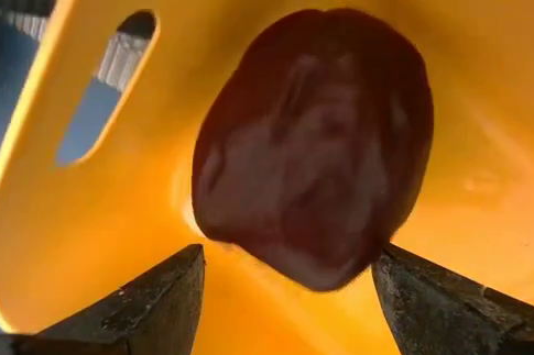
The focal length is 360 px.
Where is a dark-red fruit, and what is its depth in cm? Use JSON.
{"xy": [312, 143], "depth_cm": 8.6}
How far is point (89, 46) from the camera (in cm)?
7.1
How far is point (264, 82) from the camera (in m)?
0.089
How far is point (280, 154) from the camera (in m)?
0.089
